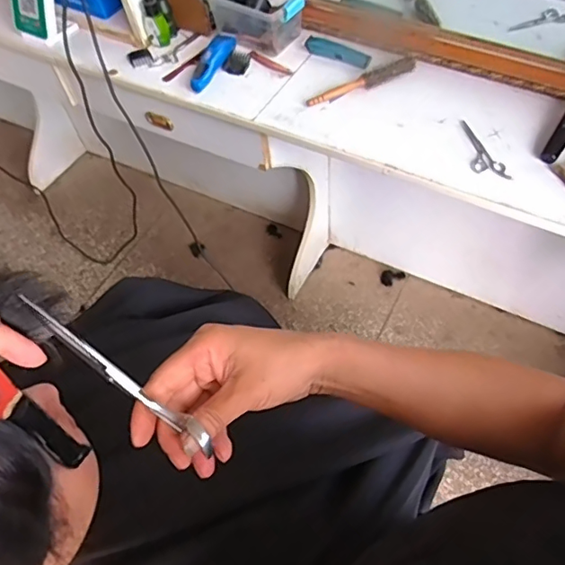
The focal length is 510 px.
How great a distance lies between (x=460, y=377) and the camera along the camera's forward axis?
354mm

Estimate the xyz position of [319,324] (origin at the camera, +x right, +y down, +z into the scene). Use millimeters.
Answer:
(122, 136, 1625)

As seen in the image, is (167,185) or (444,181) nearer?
(444,181)

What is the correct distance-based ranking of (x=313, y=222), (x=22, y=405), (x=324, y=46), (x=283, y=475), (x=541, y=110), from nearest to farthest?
(x=22, y=405)
(x=283, y=475)
(x=541, y=110)
(x=324, y=46)
(x=313, y=222)

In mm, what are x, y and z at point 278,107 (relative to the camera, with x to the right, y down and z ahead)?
(-3, -350, 1038)

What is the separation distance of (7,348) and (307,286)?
141.6cm

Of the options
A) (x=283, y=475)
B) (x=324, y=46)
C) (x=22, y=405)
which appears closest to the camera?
(x=22, y=405)

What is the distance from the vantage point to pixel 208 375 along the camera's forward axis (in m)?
0.341

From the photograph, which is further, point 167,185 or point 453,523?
point 167,185

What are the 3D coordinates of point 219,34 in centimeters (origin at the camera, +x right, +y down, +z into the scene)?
(-13.2, -54.1, 115.1)

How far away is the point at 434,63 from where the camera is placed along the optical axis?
3.523 ft

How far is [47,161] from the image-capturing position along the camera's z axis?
1943 mm

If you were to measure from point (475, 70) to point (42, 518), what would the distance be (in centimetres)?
108.6

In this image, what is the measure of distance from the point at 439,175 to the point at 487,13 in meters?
0.558

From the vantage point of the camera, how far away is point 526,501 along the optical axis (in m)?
0.292

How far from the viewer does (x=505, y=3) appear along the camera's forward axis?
1167 mm

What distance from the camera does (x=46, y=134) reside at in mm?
1883

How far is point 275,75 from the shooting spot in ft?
3.617

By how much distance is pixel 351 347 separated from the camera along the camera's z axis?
1.150 feet

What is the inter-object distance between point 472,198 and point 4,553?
822mm

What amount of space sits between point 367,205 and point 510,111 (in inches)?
23.06

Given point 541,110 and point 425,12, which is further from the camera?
point 425,12

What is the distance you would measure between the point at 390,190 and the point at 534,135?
508 millimetres
